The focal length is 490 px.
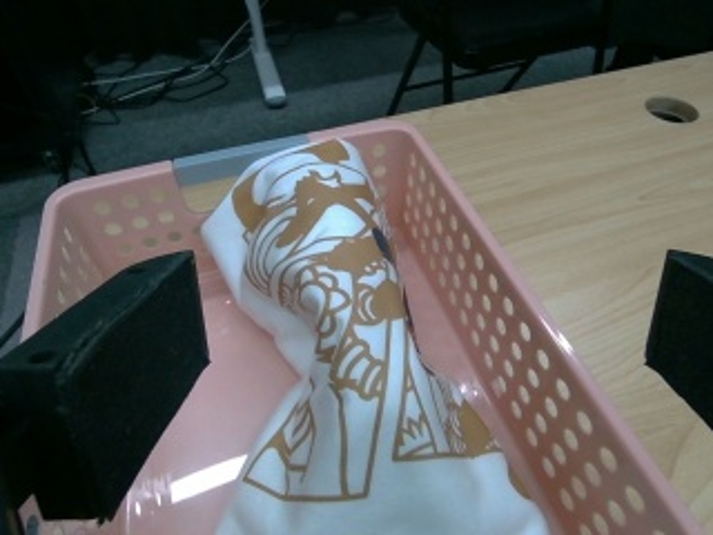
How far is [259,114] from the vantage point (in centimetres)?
170.7

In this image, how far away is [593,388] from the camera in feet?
0.578

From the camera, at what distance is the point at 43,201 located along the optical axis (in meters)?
1.396

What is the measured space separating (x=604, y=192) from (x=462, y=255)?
0.193m

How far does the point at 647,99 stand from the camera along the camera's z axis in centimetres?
47.2

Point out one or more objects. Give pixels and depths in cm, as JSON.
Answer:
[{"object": "cloth", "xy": [346, 335], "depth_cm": 18.9}]

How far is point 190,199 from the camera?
1.002 feet

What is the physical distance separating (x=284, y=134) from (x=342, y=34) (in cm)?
80.4

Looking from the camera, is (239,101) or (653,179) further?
(239,101)

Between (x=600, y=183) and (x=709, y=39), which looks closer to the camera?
(x=600, y=183)

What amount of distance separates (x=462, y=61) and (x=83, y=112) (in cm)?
136.6

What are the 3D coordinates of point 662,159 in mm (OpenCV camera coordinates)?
(268, -95, 404)

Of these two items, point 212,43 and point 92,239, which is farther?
point 212,43

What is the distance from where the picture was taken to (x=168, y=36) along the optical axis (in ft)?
6.659

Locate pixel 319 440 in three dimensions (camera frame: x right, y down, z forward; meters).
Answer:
(-0.014, 0.066, 0.186)

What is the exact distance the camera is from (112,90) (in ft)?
6.129

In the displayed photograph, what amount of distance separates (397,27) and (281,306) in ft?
7.267

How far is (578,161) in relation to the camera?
40.6cm
